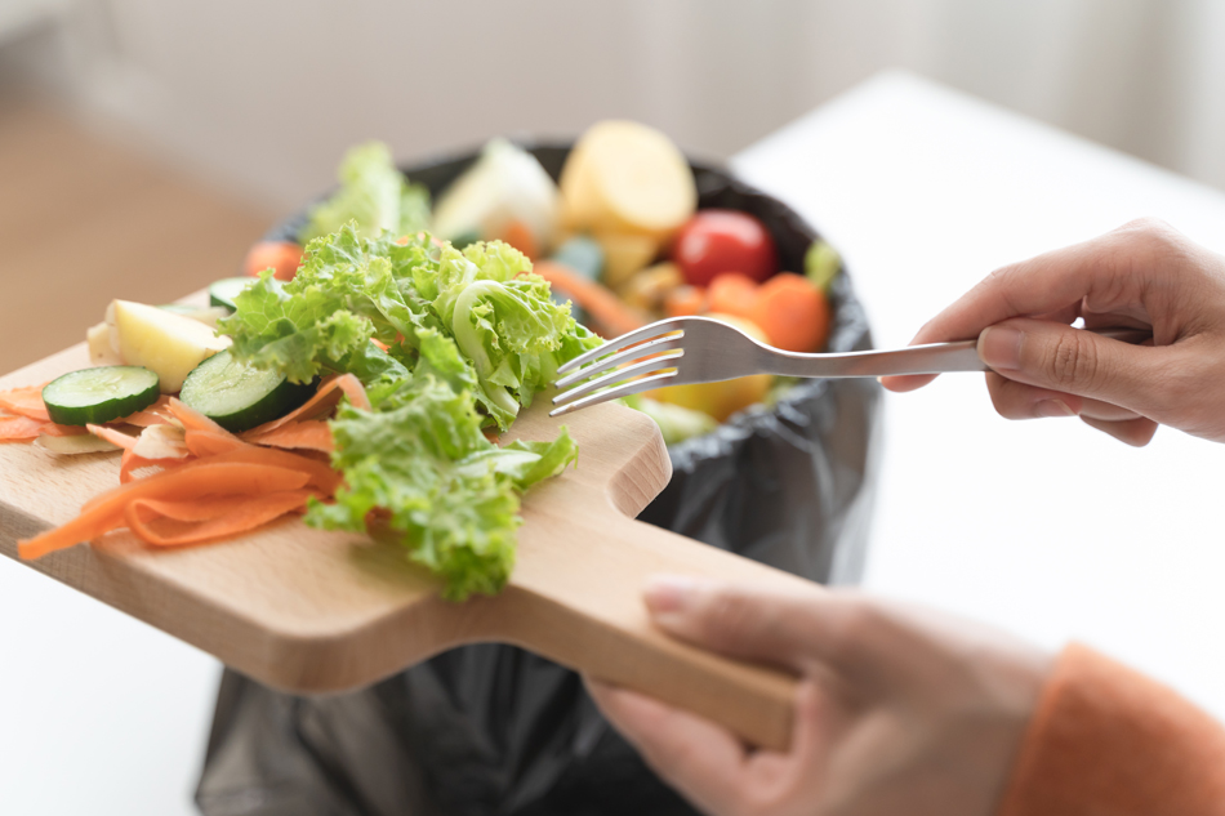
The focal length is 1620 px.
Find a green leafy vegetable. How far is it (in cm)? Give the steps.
Position in the image: (423, 386)
Endpoints: (343, 226), (511, 566)
Apparent size = √((511 - 343)² + (566 - 226)²) = 379 px
True size ≈ 11.3 cm
Depth = focal length · true size / apparent size = 1620 · 11.3 / 379 = 48.3 cm
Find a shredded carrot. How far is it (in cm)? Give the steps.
Position in the image: (166, 490)
Endpoints: (17, 544), (301, 469)
Apparent size = √((301 - 17)² + (544 - 469)²) = 294 px
True size ≈ 8.5 cm
Depth = focal length · true size / apparent size = 1620 · 8.5 / 294 = 46.8 cm
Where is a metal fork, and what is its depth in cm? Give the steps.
Position in the image: (735, 359)
Endpoints: (560, 369), (1143, 333)
Apparent size = √((1143 - 560)² + (369 - 333)²) = 584 px
True size ≈ 18.6 cm
Depth = focal length · true size / apparent size = 1620 · 18.6 / 584 = 51.6 cm
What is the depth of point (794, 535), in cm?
69.4
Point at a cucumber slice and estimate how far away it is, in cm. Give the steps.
Position in the image: (240, 392)
Endpoints: (183, 386), (306, 400)
Apparent size = √((306 - 183)² + (400 - 386)²) = 124 px
True size ≈ 3.8 cm
Depth = focal length · true size / apparent size = 1620 · 3.8 / 124 = 49.6 cm
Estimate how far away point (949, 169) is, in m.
0.938
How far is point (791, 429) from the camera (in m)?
0.672
